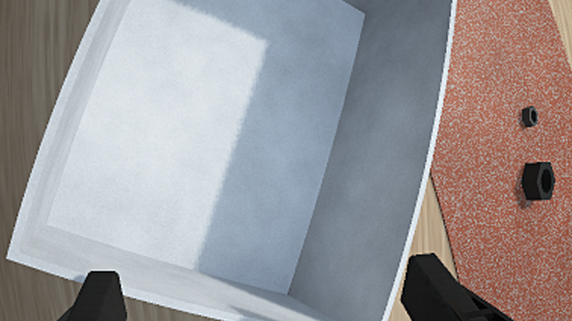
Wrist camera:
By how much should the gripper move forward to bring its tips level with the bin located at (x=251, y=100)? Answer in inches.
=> 4.7 inches
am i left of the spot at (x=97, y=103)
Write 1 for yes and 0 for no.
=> 0
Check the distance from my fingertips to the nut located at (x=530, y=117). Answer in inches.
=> 12.2 inches
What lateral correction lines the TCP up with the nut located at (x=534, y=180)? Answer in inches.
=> right 9.6 inches
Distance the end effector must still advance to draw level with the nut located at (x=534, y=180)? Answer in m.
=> 0.161 meters
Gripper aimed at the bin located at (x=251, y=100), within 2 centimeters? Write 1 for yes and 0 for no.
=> 0
